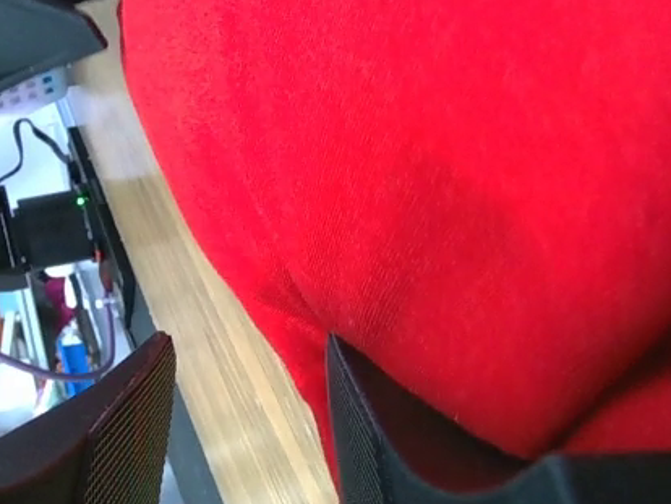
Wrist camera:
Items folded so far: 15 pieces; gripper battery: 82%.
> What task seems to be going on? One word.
Grasping
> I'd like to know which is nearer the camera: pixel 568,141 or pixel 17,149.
Pixel 568,141
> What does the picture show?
A close-up of red fabric on a light wooden surface, with dark ridged gripper fingers near it and cables and electronics off to the left.
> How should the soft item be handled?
Pinch a fold and lift gently.
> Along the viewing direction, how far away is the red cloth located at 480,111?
9.7 centimetres
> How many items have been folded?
So far, 15 pieces have been folded.
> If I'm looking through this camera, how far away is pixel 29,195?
49.5 centimetres
